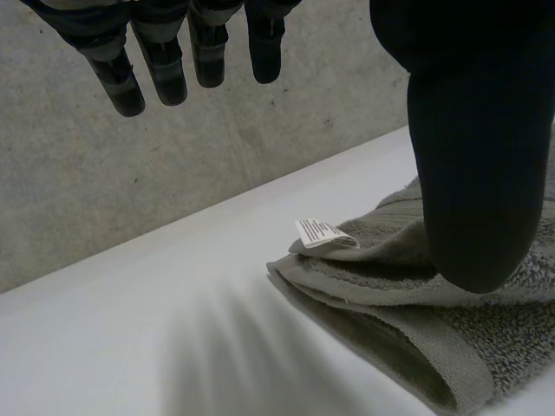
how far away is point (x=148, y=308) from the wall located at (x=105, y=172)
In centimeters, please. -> 36.0 cm
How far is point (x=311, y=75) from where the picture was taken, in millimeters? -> 728 mm
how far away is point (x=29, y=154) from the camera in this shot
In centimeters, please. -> 56.9 cm
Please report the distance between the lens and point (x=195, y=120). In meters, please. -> 0.657 m
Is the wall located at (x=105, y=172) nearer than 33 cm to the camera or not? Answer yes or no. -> no
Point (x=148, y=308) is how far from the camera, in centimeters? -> 35.3 cm
